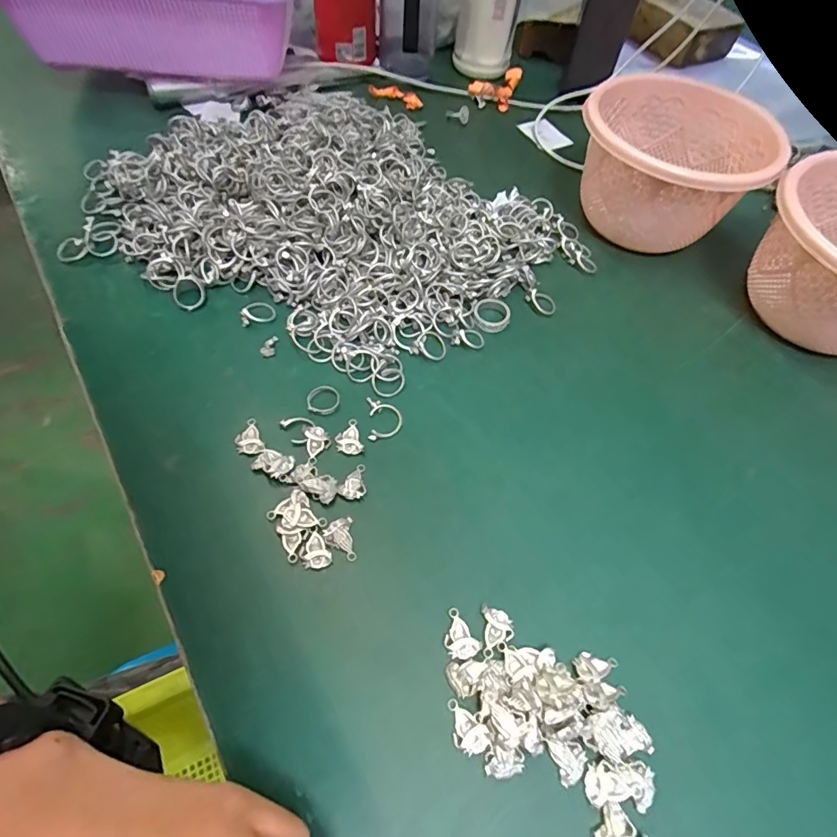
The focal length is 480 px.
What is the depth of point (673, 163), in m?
0.357
